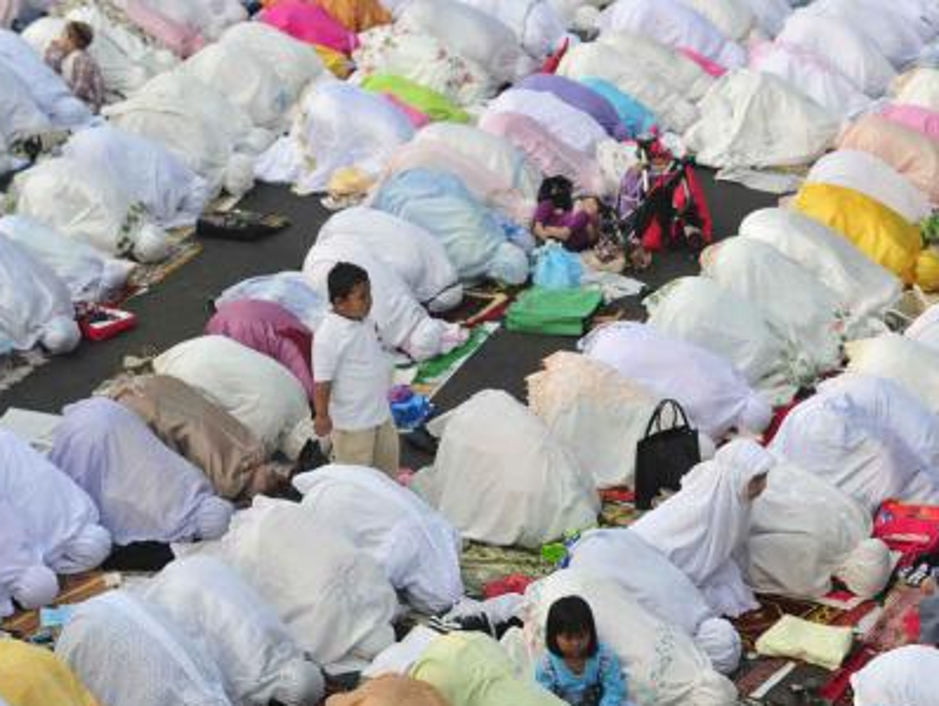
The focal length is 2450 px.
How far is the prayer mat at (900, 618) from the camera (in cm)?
1152.3
